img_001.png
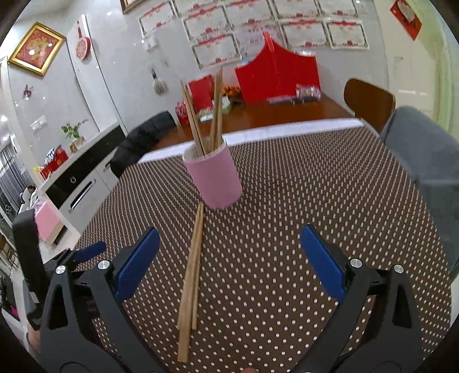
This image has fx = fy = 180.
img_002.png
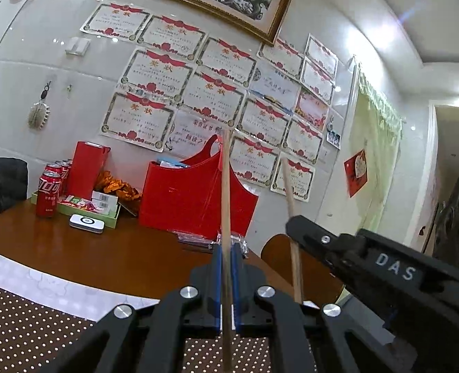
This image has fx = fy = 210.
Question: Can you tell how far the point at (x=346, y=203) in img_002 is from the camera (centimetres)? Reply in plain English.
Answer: 150.9 centimetres.

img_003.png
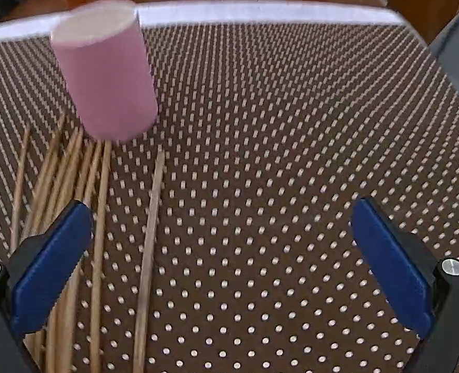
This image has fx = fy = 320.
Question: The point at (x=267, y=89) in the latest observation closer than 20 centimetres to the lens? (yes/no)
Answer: No.

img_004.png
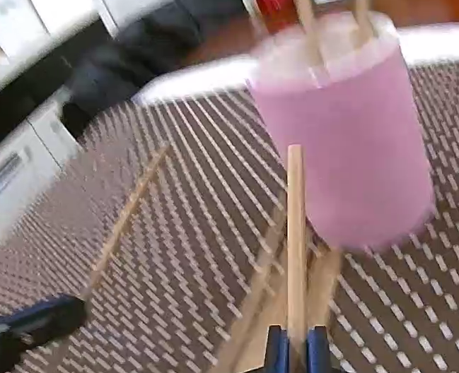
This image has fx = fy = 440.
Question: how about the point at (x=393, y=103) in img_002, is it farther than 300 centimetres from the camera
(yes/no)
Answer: No.

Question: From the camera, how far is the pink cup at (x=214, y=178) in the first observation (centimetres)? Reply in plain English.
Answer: Around 28.6 centimetres.

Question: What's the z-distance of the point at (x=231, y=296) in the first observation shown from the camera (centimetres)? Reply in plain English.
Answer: The camera is 18.8 centimetres from the point at (x=231, y=296) in the first observation shown.

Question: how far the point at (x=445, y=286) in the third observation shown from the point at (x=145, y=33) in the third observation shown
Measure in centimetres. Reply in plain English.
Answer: Close to 45.7 centimetres.

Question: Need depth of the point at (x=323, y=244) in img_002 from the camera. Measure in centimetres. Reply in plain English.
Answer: I'd say 12.1 centimetres.

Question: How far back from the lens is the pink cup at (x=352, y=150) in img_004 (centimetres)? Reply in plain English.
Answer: Around 19.9 centimetres.

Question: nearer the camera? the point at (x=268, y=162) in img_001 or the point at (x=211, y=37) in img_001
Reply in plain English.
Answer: It looks like the point at (x=268, y=162) in img_001 is nearer.

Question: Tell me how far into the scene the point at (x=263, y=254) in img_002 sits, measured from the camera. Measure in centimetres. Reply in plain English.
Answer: 90.5 centimetres or so.

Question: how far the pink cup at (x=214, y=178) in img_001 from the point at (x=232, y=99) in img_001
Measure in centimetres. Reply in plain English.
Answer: Around 75.5 centimetres, point to point.

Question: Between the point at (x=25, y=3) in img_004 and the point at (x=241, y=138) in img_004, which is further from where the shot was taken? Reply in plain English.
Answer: The point at (x=25, y=3) in img_004 is the farther one.

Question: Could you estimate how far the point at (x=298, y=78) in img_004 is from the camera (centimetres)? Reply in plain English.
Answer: Around 18.3 centimetres.

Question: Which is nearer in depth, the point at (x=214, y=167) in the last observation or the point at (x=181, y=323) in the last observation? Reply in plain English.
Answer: The point at (x=181, y=323) in the last observation, it seems.

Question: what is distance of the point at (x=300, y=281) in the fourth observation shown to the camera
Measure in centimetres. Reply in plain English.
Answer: Roughly 13.2 centimetres from the viewpoint.

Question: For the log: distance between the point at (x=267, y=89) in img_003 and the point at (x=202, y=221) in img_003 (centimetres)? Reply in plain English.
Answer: Just about 16.5 centimetres.

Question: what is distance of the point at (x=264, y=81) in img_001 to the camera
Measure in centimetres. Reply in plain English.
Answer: Close to 75.6 centimetres.

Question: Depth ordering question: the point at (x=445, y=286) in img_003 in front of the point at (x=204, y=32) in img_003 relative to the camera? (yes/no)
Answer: Yes.

